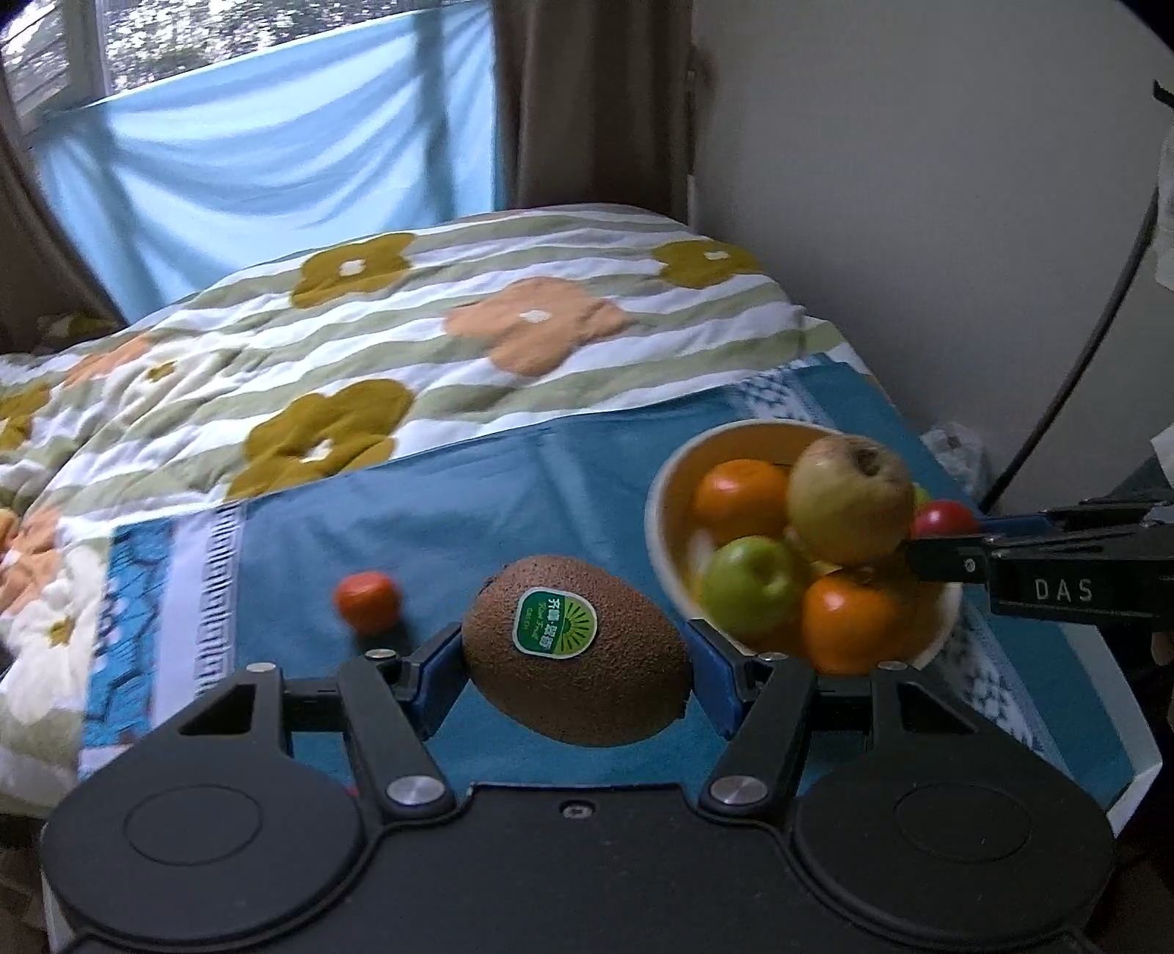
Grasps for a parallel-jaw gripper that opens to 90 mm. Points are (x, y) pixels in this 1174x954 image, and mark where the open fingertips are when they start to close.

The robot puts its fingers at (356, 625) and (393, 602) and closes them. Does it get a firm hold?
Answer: No

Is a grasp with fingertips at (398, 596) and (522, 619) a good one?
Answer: No

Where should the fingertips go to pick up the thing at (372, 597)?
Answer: [[331, 638], [418, 588]]

